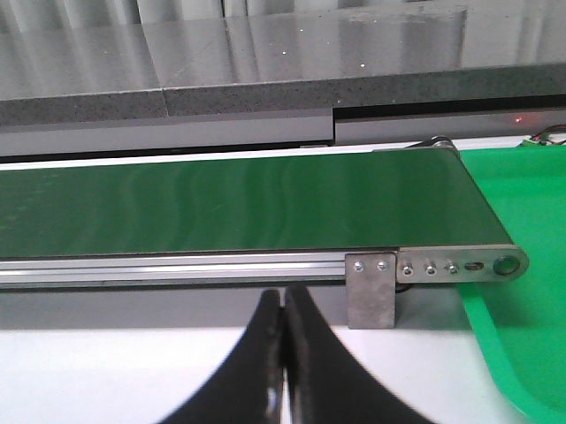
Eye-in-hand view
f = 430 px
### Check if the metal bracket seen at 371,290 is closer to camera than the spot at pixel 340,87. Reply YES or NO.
YES

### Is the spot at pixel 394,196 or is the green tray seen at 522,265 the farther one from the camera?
spot at pixel 394,196

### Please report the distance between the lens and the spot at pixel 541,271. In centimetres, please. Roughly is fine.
34

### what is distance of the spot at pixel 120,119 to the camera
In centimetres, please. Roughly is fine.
58

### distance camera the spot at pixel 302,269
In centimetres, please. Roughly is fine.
30

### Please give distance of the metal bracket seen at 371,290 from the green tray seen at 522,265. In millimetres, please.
94

